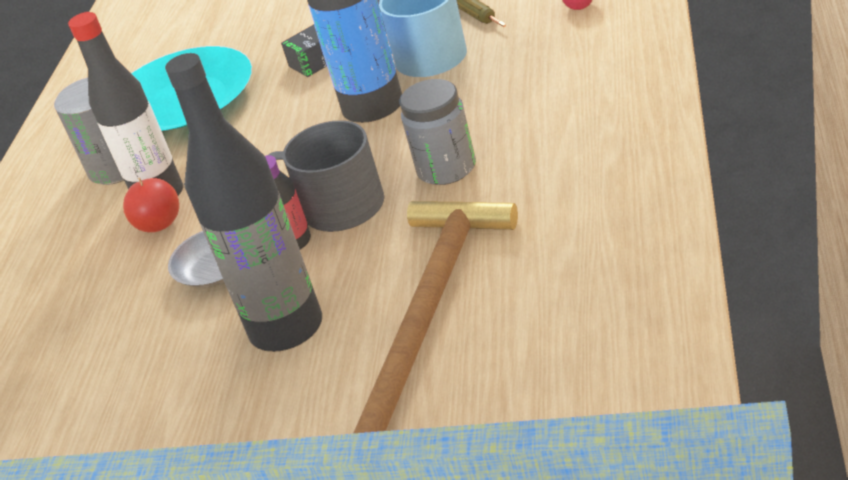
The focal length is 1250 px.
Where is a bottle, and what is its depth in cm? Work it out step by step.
Location: (122, 109)
Edges: (81, 14), (150, 177)
Size in pixels = sqrt((150 - 81)^2 + (177 - 14)^2) = 177 px
Real size ≈ 19.5 cm
Distance from the camera = focal length * real size / size in pixels = 1250 * 19.5 / 177 = 137.7 cm
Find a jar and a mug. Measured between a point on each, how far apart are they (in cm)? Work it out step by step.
Jar: at (437, 132), depth ≈ 129.0 cm
Mug: at (337, 186), depth ≈ 128.2 cm
Offset across the image ≈ 11.7 cm
Depth offset = 129.0 - 128.2 = 0.8 cm
Straight-line distance = sqrt(offset across the image^2 + depth offset^2) = sqrt(11.7^2 + 0.8^2) = 11.7 cm
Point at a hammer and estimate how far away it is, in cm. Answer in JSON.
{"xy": [428, 294], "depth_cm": 117.2}
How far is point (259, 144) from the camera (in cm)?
148.2
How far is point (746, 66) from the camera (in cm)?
295.9
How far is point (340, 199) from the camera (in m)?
1.29
